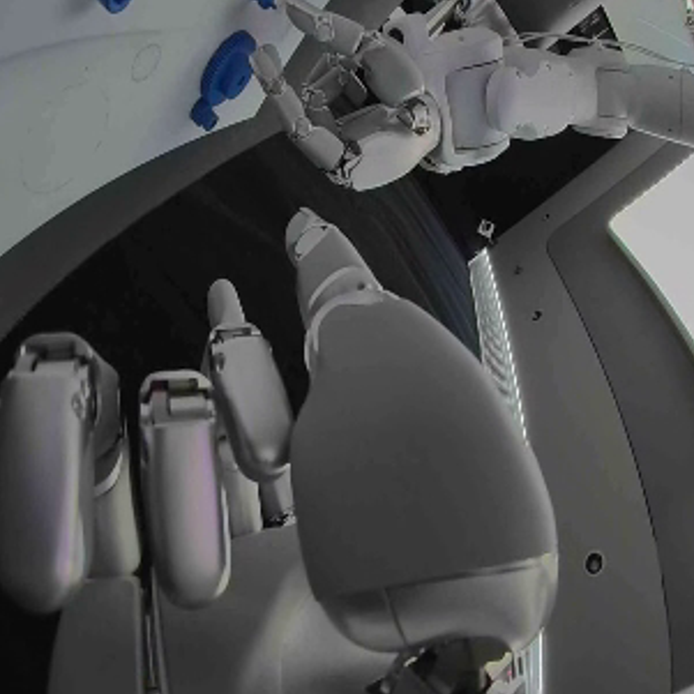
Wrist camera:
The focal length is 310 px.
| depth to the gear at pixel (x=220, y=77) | 20.3 centimeters. |
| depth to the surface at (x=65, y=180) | 13.1 centimeters. |
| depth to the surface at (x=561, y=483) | 135.5 centimeters. |
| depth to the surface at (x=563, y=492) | 132.0 centimeters. |
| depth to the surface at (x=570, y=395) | 156.0 centimeters. |
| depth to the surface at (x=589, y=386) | 150.5 centimeters. |
